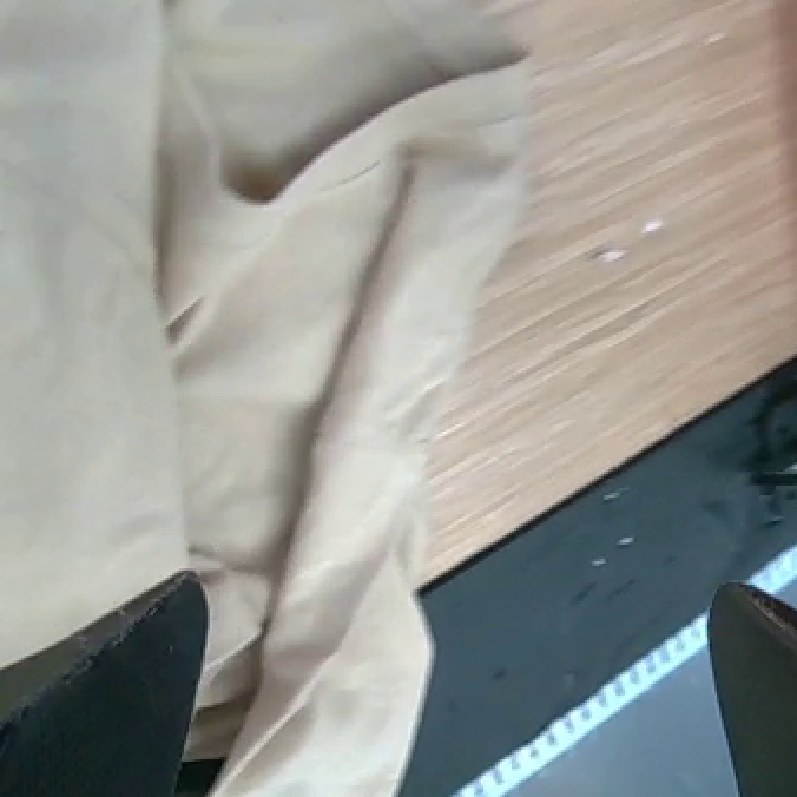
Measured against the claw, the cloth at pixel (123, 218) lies left.
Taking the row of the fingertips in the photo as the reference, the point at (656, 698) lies below it.
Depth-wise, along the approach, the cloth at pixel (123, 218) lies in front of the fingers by 0.163 m.
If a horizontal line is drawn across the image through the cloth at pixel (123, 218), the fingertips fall below it.
